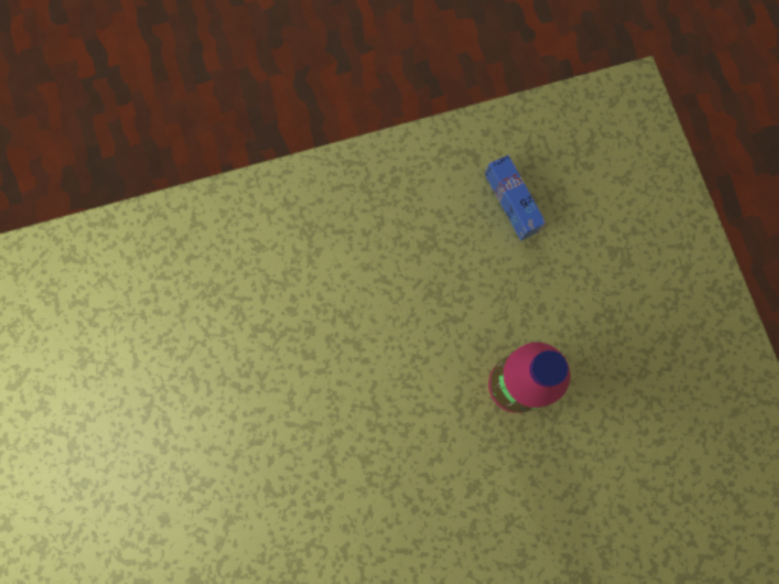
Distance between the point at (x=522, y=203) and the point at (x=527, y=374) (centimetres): 21.5 centimeters
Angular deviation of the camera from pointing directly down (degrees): 12°
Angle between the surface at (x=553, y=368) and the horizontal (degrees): 0°
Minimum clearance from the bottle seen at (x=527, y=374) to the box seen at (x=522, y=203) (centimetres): 12.6 centimeters
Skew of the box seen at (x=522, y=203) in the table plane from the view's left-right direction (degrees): 64°
